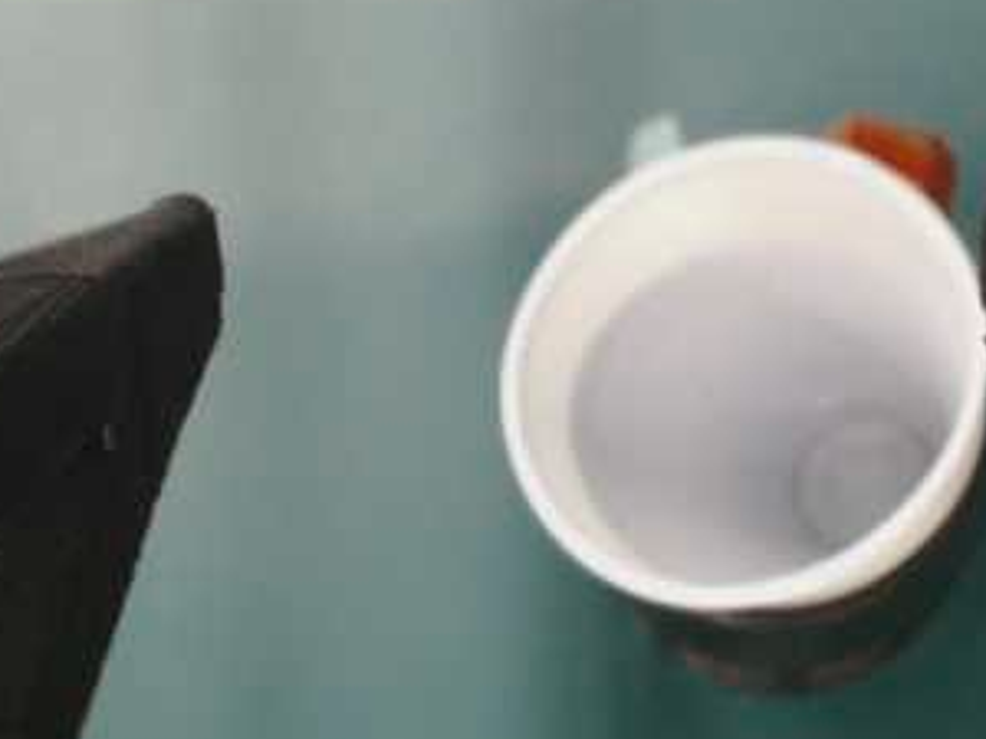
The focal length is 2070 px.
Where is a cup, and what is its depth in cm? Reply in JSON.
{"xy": [751, 385], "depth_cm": 38.9}
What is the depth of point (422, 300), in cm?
43.4
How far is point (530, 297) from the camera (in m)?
0.35
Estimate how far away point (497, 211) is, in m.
0.44
